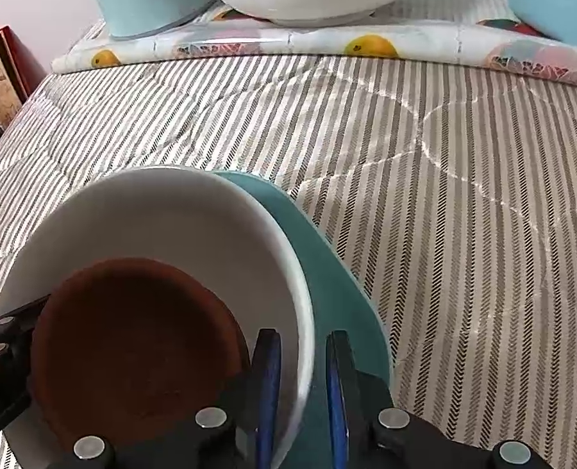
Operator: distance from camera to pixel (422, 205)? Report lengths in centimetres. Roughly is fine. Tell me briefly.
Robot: 20 cm, roughly.
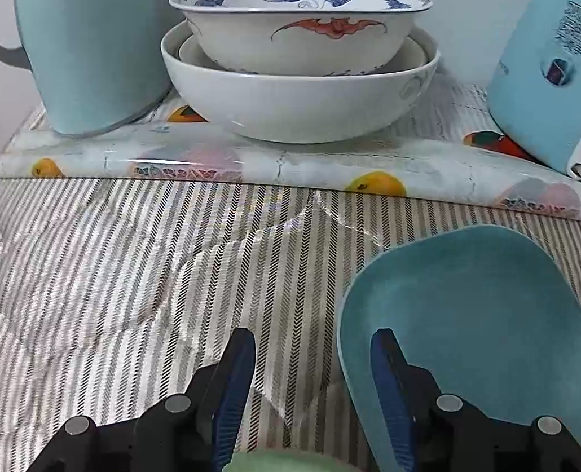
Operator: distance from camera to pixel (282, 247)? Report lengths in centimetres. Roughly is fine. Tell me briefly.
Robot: 20 cm, roughly.
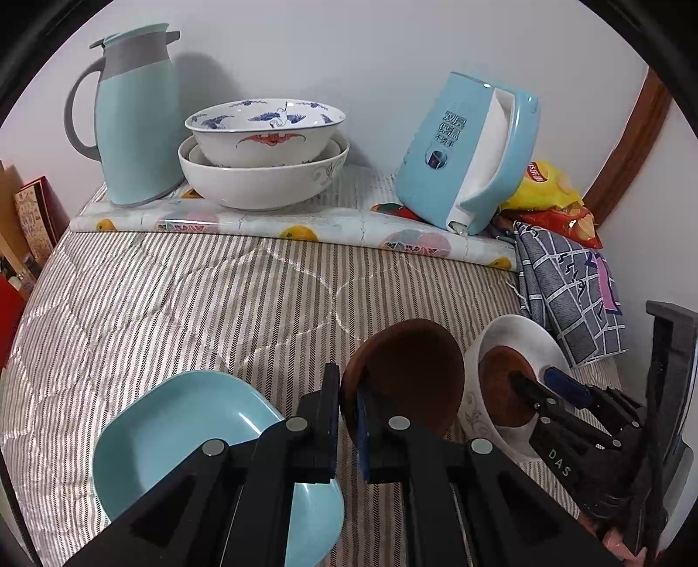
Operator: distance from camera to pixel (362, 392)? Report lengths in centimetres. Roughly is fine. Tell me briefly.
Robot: 10 cm, roughly.
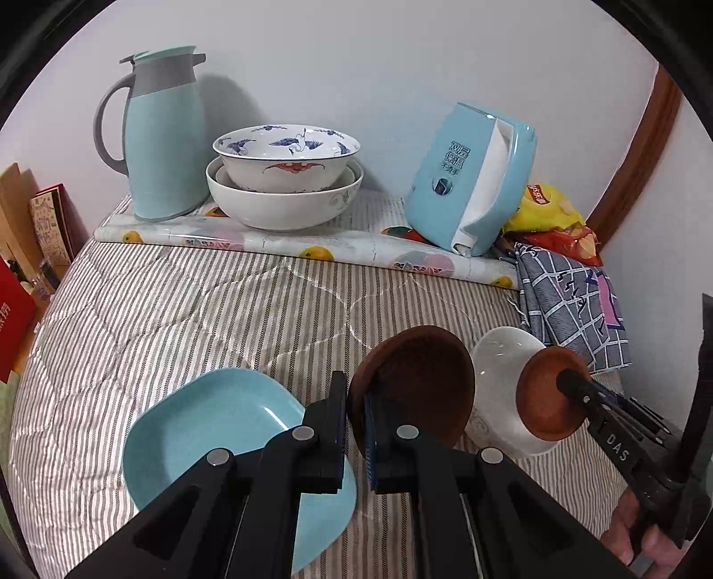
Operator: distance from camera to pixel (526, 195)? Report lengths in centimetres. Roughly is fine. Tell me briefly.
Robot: 37 cm, roughly.
